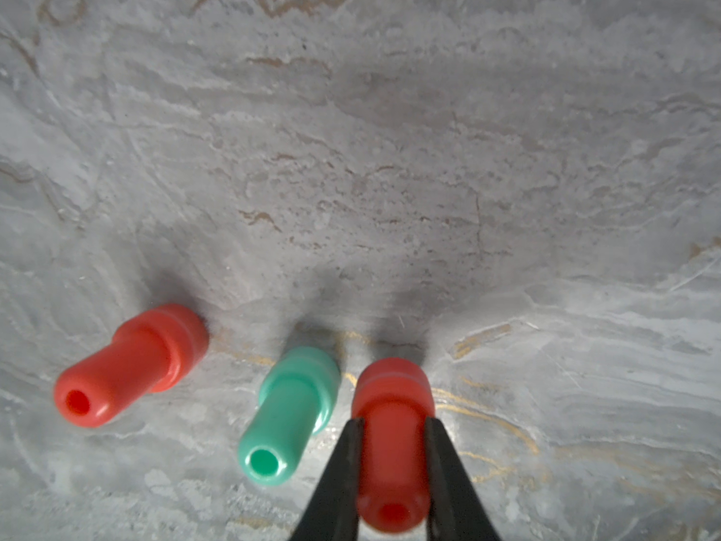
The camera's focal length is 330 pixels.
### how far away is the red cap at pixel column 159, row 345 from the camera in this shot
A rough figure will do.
Depth: 0.11 m.

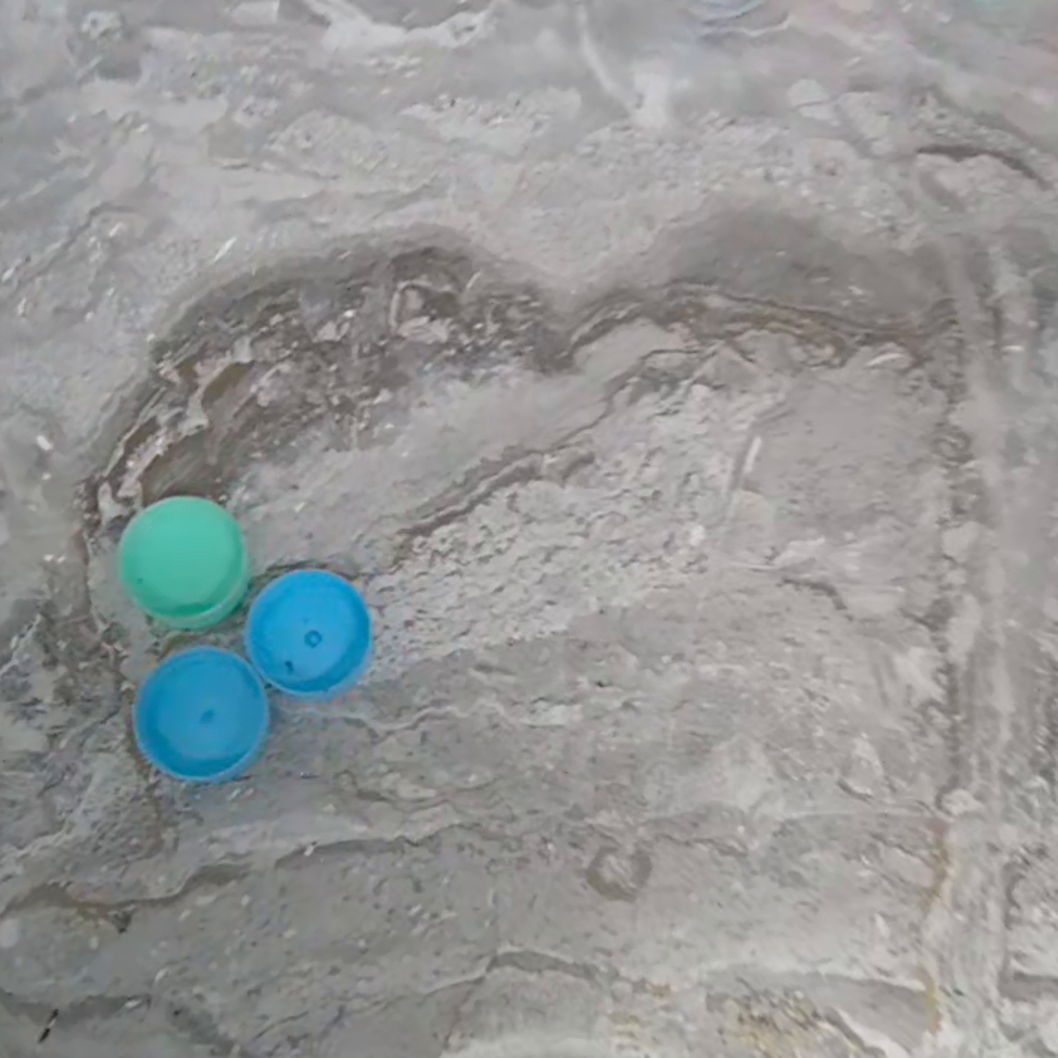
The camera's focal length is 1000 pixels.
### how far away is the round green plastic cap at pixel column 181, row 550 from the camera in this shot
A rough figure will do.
Depth: 0.22 m.

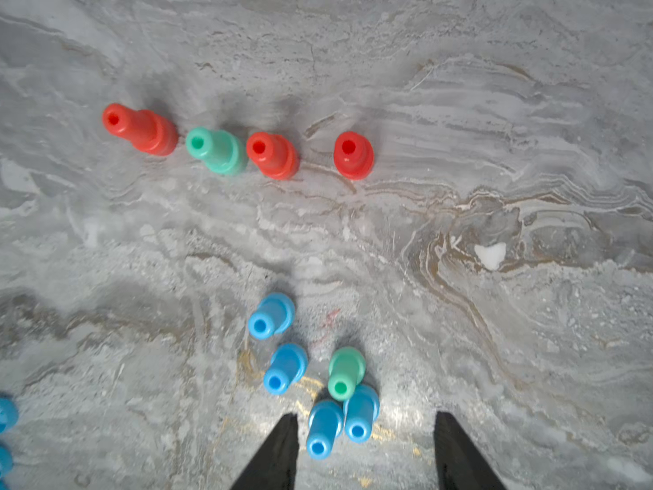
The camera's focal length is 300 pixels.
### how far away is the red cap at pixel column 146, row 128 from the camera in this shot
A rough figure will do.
Depth: 0.19 m.

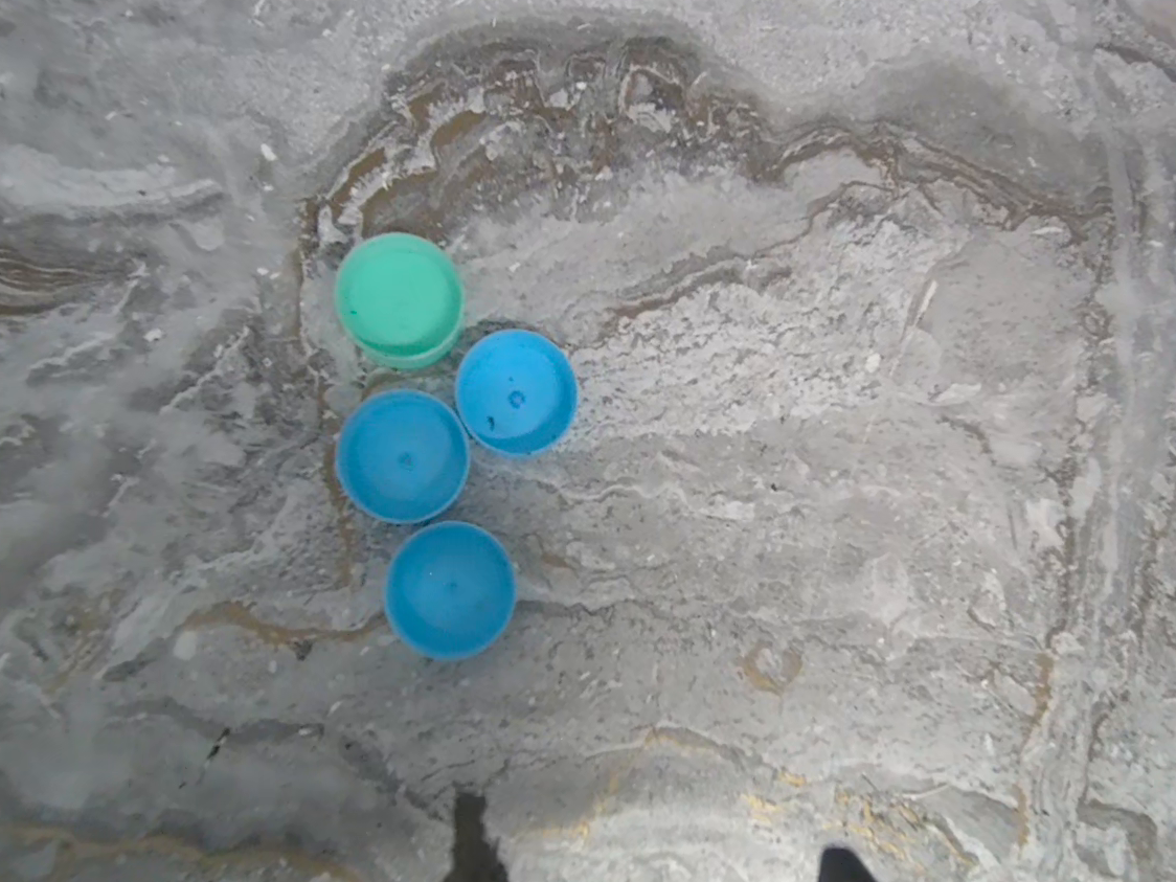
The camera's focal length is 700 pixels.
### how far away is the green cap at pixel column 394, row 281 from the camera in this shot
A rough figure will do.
Depth: 0.15 m.

